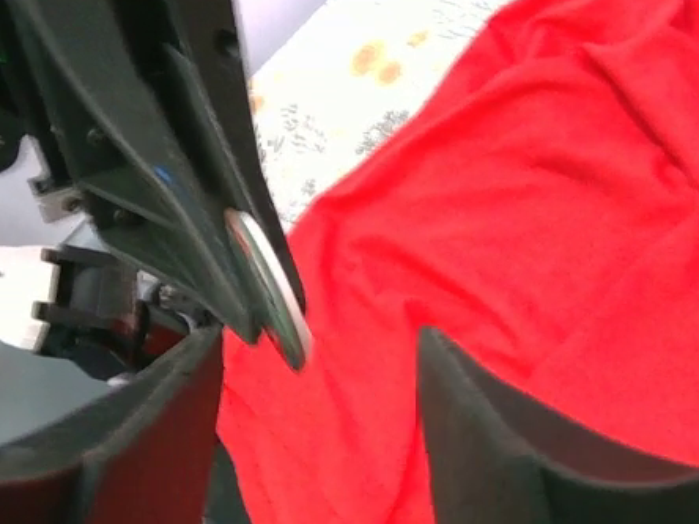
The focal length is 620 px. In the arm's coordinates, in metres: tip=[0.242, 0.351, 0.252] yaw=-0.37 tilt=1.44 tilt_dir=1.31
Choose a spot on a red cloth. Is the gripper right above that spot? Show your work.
Red cloth: pixel (599, 206)
Where the gripper would land: (608, 484)
Error right in the picture ≈ 0.028 m
Error up in the picture ≈ 0.155 m
Picture right, in the arm's axes = (cos(yaw), sin(yaw)) = (cos(-0.37), sin(-0.37)) = (0.932, -0.362)
Picture up, in the arm's axes = (-sin(yaw), cos(yaw)) = (0.362, 0.932)
Move = error right × picture right + error up × picture up = 0.028 × (0.932, -0.362) + 0.155 × (0.362, 0.932) = (0.082, 0.134) m
New position = tip + move = (0.242, 0.351) + (0.082, 0.134) = (0.324, 0.485) m
Length of the move = √(0.082² + 0.134²) = 0.157 m
Lined up (within 0.02 m)? 0.157 ≥ 0.02, so no
